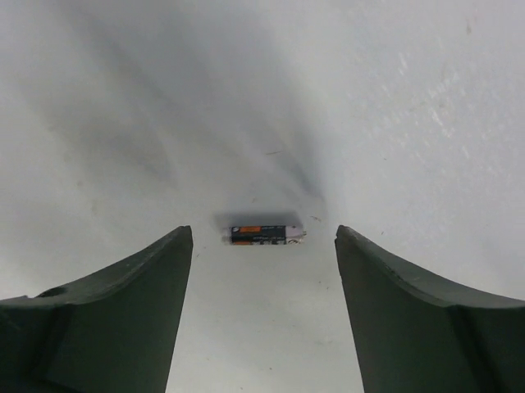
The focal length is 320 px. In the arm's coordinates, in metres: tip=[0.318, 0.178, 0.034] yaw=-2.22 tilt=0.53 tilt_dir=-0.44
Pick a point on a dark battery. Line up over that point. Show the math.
Dark battery: pixel (267, 235)
Going straight down, the gripper lands at: (268, 218)
Error right in the picture ~ 0.000 m
Error up in the picture ~ -0.006 m
Picture right, in the arm's axes = (cos(yaw), sin(yaw)) = (cos(-2.22), sin(-2.22)) = (-0.605, -0.797)
Picture up, in the arm's axes = (-sin(yaw), cos(yaw)) = (0.797, -0.605)
Move = error right * picture right + error up * picture up = 0.000 * (-0.605, -0.797) + (-0.006) * (0.797, -0.605) = (-0.005, 0.004) m
New position = tip + move = (0.318, 0.178) + (-0.005, 0.004) = (0.313, 0.182) m
Distance to move = sqrt((-0.005)**2 + 0.004**2) = 0.006 m
Lined up before moving (within 0.02 m)? 0.006 < 0.02, so yes
